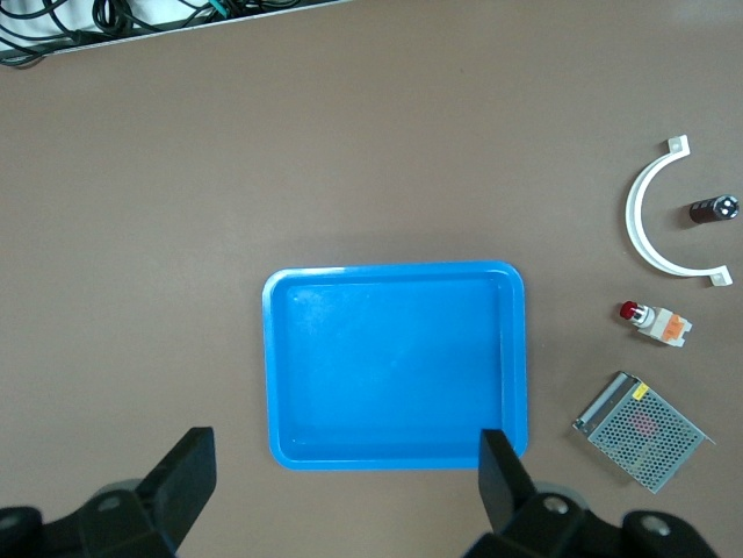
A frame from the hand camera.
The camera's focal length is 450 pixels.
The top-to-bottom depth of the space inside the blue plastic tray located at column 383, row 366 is 3.0 cm.
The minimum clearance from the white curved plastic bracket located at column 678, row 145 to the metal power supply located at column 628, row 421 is 13.8 cm.
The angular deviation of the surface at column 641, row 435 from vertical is 89 deg.
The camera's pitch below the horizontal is 87 deg.
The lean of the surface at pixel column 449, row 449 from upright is 29 deg.
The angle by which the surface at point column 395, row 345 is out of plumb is 90 deg.
